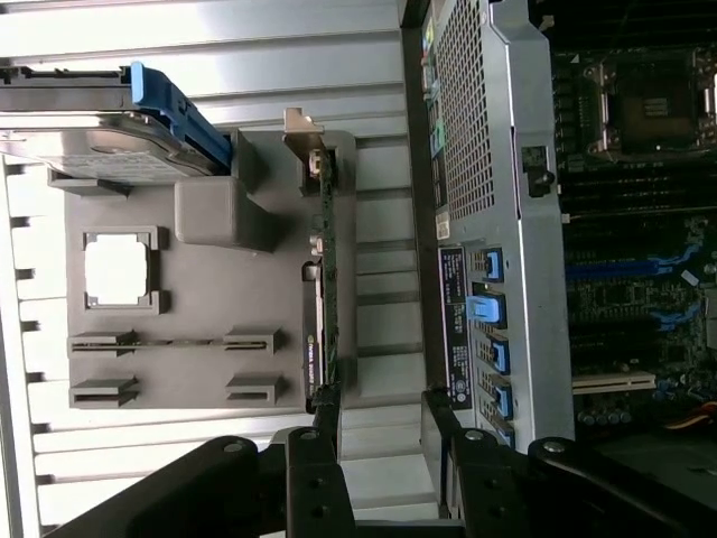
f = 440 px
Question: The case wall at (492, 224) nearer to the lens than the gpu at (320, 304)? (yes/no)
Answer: yes

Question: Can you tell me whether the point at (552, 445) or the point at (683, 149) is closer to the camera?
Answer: point at (552, 445)

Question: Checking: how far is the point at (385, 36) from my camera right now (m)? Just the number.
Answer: 0.332

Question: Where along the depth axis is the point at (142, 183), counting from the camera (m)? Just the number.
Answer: 0.317

